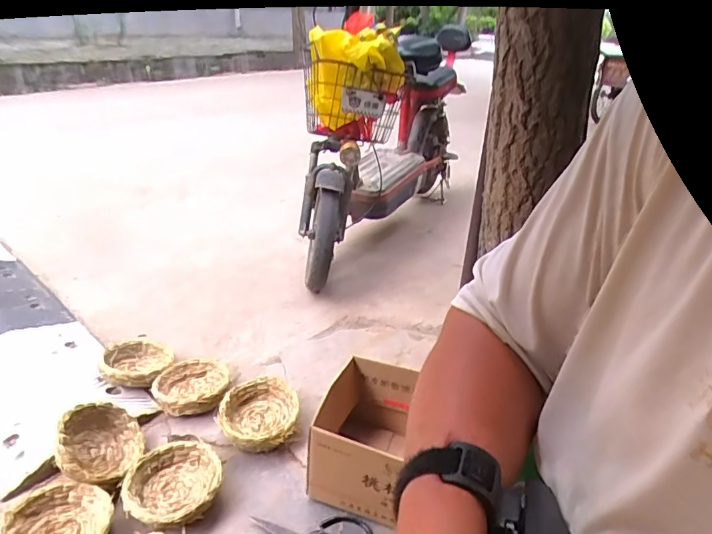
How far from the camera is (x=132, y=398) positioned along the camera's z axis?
1.22m

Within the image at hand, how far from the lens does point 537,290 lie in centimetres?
35.8

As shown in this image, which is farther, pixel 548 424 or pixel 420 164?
pixel 420 164

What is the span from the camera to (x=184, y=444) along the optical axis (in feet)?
3.44

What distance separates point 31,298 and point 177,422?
0.82m

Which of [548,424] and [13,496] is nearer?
[548,424]

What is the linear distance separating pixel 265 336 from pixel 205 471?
57.7cm

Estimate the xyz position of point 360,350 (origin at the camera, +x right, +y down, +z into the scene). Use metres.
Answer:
(0.014, 0.243, 1.469)

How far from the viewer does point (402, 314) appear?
1.67 meters

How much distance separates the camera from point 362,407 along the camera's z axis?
1.14 meters

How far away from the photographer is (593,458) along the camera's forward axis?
0.963 feet

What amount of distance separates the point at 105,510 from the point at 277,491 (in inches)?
12.45

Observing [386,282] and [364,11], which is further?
[386,282]

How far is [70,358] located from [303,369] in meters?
0.64

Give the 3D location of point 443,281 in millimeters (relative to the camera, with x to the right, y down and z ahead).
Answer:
(325, 53, 1868)

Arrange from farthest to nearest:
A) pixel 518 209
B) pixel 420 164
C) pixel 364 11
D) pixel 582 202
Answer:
pixel 420 164 > pixel 364 11 > pixel 518 209 > pixel 582 202

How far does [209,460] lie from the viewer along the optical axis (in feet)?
3.35

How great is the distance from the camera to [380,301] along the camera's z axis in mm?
1717

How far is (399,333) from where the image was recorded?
156.9 cm

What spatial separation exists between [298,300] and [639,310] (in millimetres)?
1479

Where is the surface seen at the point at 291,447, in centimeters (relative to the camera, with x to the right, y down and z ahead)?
(-14.1, 39.7, 110.5)

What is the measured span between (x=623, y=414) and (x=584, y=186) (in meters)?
0.14

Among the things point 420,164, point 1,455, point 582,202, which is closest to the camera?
point 582,202
